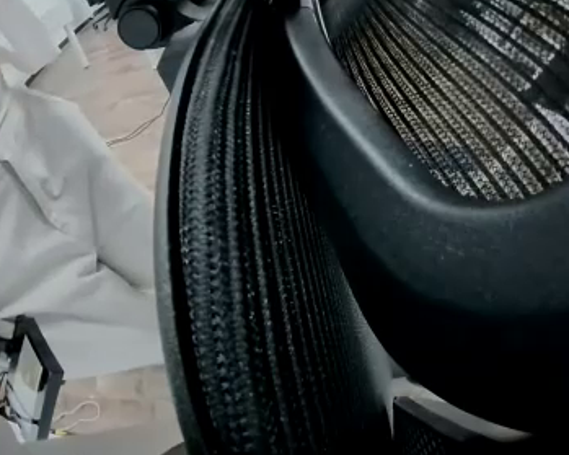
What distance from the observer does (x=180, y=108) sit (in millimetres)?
99

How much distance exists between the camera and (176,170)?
92 mm

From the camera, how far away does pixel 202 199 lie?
89mm

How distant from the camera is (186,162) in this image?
9.3 centimetres

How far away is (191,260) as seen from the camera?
0.272 feet

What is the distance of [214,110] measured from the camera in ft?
0.327

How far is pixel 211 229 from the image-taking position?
0.086m

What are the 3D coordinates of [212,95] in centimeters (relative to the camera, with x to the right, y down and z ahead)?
(-3.1, -5.5, 10.2)

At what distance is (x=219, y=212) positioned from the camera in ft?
0.287

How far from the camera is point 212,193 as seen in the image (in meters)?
0.090

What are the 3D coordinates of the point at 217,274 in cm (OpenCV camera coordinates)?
(-2.2, 1.5, 8.1)
